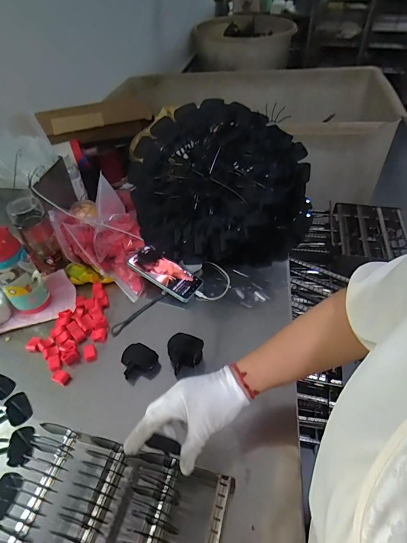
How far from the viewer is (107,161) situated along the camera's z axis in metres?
1.04

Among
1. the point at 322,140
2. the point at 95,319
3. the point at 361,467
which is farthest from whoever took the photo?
the point at 322,140

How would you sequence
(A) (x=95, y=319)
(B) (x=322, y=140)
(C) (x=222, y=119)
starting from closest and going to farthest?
(A) (x=95, y=319)
(C) (x=222, y=119)
(B) (x=322, y=140)

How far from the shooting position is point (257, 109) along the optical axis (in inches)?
71.90

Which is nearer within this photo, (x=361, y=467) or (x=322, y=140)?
(x=361, y=467)

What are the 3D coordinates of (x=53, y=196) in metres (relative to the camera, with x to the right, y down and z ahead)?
(-0.381, -0.191, 0.852)

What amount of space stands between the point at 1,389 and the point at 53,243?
12.51 inches

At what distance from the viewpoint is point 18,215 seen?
668mm

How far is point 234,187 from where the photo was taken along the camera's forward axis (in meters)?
0.72

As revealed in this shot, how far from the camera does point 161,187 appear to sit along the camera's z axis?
2.577 feet

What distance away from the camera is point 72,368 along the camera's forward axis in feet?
2.04

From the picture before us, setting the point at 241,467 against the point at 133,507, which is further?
the point at 241,467

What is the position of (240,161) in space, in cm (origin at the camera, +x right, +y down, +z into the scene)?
(8.2, -24.7, 75.3)

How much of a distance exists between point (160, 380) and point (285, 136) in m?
0.61

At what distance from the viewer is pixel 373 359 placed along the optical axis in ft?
0.92

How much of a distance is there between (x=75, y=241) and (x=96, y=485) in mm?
464

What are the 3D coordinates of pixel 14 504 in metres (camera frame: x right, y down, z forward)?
(-0.278, 0.342, 0.492)

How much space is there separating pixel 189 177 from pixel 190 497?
0.60 meters

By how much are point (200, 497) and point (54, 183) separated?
74.8 cm

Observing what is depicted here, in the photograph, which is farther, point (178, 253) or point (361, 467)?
point (178, 253)

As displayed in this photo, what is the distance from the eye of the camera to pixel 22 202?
27.03 inches

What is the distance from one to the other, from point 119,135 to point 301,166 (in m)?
0.57

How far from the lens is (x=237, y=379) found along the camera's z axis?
423 mm
